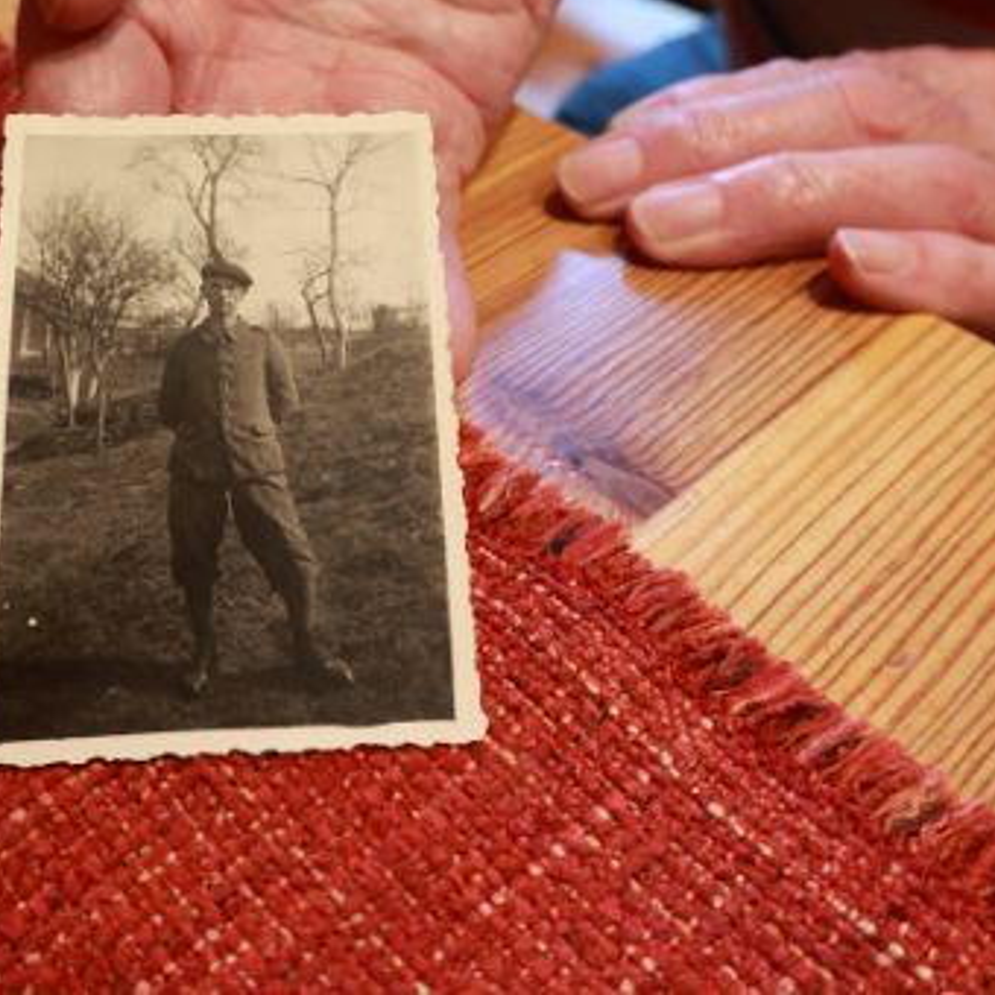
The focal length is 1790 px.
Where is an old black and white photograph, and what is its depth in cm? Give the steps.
Location: (220, 443)
Endpoints: (215, 747), (226, 121)
Apparent span = √((226 − 215)² + (747 − 121)²) = 626 px
Real span ≈ 8.2 cm
Distance = focal length × real span / apparent span = 1790 × 8.2 / 626 = 23.4 cm
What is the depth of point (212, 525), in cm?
22.8
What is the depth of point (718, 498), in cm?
24.7
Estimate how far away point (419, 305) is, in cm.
24.8
